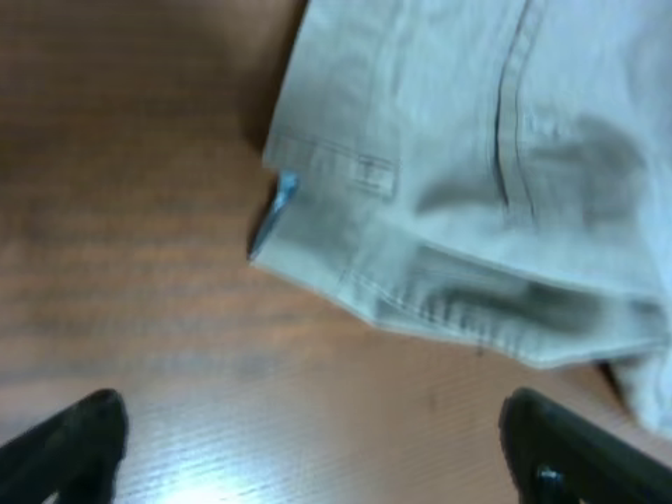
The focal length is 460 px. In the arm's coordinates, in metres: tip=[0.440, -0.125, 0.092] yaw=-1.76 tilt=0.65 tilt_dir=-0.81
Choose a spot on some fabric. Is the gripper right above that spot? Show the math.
Fabric: at (511, 140)
Spot straight below the gripper: (215, 346)
Offset right in the picture ~ 0.141 m
Offset up in the picture ~ 0.098 m
Picture right, in the arm's axes = (cos(yaw), sin(yaw)) = (cos(-1.76), sin(-1.76)) = (-0.188, -0.982)
Picture up, in the arm's axes = (-sin(yaw), cos(yaw)) = (0.982, -0.188)
Move = offset right * picture right + offset up * picture up = 0.141 * (-0.188, -0.982) + 0.098 * (0.982, -0.188) = (0.070, -0.157) m
Target = tip + move = (0.440, -0.125) + (0.070, -0.157) = (0.510, -0.282) m
Distance to move = sqrt(0.070**2 + (-0.157)**2) = 0.172 m
Lined up (within 0.02 m)? 0.172 >= 0.02, so no
